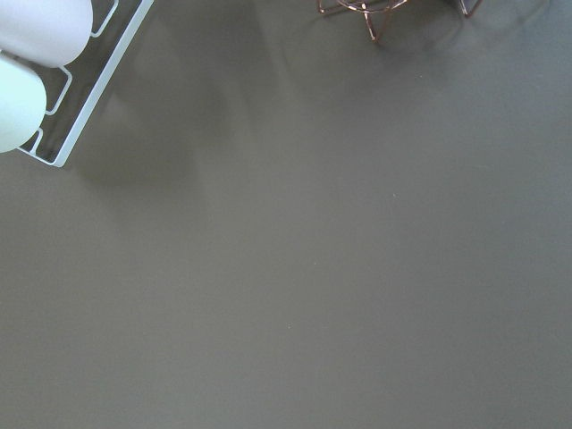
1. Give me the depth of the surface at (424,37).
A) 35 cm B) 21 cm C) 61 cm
A
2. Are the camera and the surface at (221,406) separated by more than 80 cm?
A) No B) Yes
A
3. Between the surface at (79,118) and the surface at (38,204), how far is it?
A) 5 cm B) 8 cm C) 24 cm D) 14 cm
B
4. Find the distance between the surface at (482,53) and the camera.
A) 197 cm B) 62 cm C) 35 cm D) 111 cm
C
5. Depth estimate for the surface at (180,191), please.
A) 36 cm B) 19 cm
A
